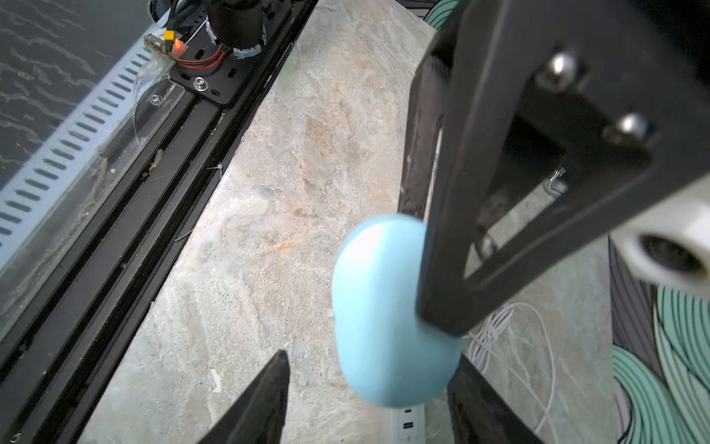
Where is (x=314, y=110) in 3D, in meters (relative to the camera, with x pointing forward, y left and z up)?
(0.368, 0.069, 0.150)

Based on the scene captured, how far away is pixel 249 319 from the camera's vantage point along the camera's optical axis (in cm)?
27.4

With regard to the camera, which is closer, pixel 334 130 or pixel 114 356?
pixel 114 356

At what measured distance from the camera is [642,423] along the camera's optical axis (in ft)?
1.345

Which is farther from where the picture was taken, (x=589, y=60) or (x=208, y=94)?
(x=208, y=94)

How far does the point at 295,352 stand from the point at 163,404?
12.4cm

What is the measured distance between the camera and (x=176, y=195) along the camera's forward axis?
0.277m

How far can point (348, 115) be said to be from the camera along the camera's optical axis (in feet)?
1.269

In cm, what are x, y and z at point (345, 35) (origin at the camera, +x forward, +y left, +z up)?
(42.8, 2.7, 29.5)

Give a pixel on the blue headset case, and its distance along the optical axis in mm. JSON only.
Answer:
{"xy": [383, 308], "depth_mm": 71}

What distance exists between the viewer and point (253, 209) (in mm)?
305

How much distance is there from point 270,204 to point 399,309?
0.902 ft

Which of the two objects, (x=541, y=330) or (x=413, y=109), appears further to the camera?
(x=541, y=330)

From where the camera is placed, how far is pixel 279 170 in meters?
0.327

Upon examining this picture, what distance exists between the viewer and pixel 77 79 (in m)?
0.271

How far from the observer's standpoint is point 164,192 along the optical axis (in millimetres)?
273

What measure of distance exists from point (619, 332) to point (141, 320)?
744mm

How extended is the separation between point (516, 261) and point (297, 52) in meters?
0.428
